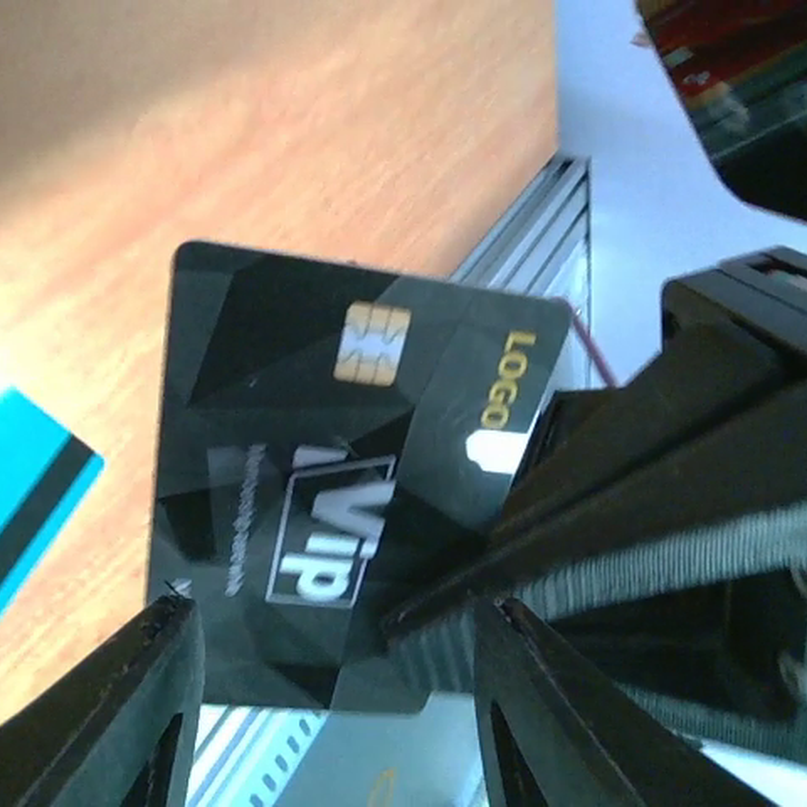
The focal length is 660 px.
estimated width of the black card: 5.1 centimeters
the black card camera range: 9.3 centimeters
